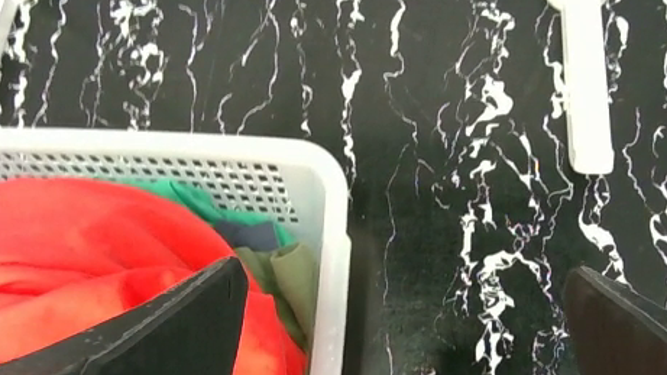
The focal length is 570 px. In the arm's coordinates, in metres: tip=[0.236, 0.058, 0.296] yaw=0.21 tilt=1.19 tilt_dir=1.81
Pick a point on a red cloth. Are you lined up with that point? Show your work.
Red cloth: pixel (42, 258)
Spot straight below the gripper: (431, 355)
Gap right in the picture ≈ -0.175 m
Gap up in the picture ≈ 0.032 m
Picture right, in the arm's axes = (cos(yaw), sin(yaw)) = (cos(0.21), sin(0.21)) = (0.978, 0.208)
Picture up, in the arm's axes = (-sin(yaw), cos(yaw)) = (-0.208, 0.978)
Move = gap right × picture right + gap up × picture up = -0.175 × (0.978, 0.208) + 0.032 × (-0.208, 0.978) = (-0.178, -0.005) m
Target = tip + move = (0.236, 0.058) + (-0.178, -0.005) = (0.058, 0.053) m
Distance to move = √((-0.178)² + (-0.005)²) = 0.178 m
Lined up (within 0.02 m)? 0.178 ≥ 0.02, so no
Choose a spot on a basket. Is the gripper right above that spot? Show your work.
Basket: pixel (290, 180)
Spot straight below the gripper: (431, 355)
Gap right in the picture ≈ -0.091 m
Gap up in the picture ≈ 0.110 m
Picture right, in the arm's axes = (cos(yaw), sin(yaw)) = (cos(0.21), sin(0.21)) = (0.978, 0.208)
Picture up, in the arm's axes = (-sin(yaw), cos(yaw)) = (-0.208, 0.978)
Move = gap right × picture right + gap up × picture up = -0.091 × (0.978, 0.208) + 0.110 × (-0.208, 0.978) = (-0.112, 0.089) m
Target = tip + move = (0.236, 0.058) + (-0.112, 0.089) = (0.124, 0.147) m
Distance to move = √((-0.112)² + 0.089²) = 0.143 m
Lined up (within 0.02 m)? 0.143 ≥ 0.02, so no
